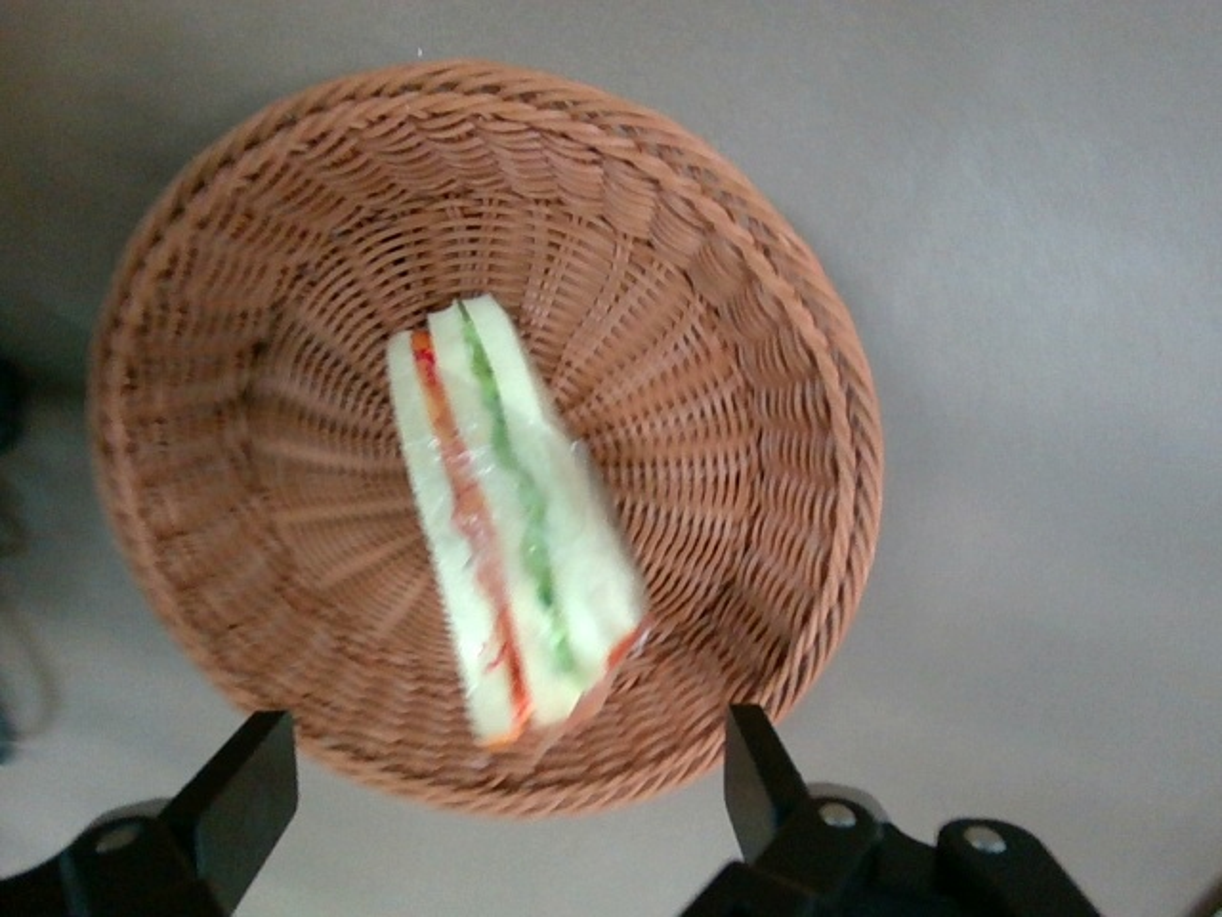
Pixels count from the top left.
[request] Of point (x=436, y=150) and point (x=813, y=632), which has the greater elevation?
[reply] point (x=813, y=632)
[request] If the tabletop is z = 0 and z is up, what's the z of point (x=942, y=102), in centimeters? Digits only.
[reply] 0.0
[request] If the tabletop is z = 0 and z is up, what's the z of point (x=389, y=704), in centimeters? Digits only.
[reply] 2.9
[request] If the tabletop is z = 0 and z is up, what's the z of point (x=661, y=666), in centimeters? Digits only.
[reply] 2.0
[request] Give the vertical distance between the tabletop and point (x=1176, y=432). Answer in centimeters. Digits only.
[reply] 0.0
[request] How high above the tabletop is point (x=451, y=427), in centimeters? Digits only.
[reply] 6.6
